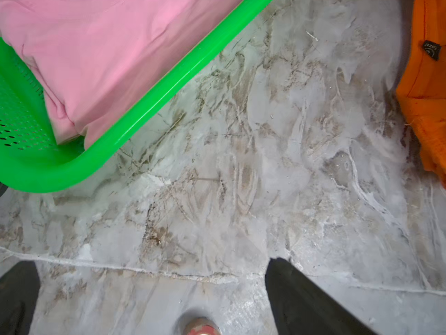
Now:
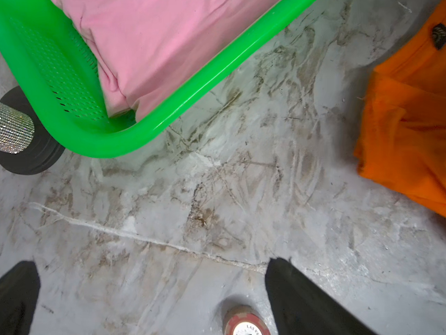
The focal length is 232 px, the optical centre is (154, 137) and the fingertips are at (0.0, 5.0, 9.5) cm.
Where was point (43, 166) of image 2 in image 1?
out of view
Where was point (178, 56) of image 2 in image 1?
[123, 82]
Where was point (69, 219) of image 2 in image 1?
[20, 255]
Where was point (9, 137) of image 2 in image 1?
out of view
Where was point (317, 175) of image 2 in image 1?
[255, 185]
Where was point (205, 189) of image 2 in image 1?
[158, 208]
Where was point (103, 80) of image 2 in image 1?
[50, 107]
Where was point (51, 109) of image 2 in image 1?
out of view
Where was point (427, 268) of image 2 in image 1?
[347, 258]
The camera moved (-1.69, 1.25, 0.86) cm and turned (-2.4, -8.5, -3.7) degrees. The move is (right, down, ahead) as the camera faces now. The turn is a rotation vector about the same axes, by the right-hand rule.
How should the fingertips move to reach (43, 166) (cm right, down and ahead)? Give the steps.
In image 1: out of view, so can't triangulate
Depth by eye ≈ 28.3 cm
Right of the camera ≈ -13.5 cm
Down from the camera ≈ 3.3 cm
From the fingertips = (right, down, depth) − fingertips = (-13.5, 3.3, 28.3) − (0.0, 5.0, 9.5) = (-13.5, -1.7, 18.8) cm
Between the fingers? no
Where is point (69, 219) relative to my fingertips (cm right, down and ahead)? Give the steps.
In image 1: (20, 255)
Lens distortion: small
Corrected for the turn = (20, 255) rotated by (2.4, 8.5, 3.7) degrees = (58, 228)
Parallax in x = 58 − 69 = -11 px
Pixels from centre = 58 − 154 = -96 px
Depth = (focal length × move right − pixels from centre × move ahead) / parallax = (232 × (-1.69) − (-96) × 0.86) / (-11) = (-392.08 − (-82.56)) / (-11) = -309.52 / (-11) = 28.1 cm
Right of the camera ≈ -10.2 cm
Down from the camera ≈ 9.2 cm
From the fingertips = (right, down, depth) − fingertips = (-10.2, 9.2, 28.1) − (0.0, 5.0, 9.5) = (-10.2, 4.2, 18.6) cm
Between the fingers? no
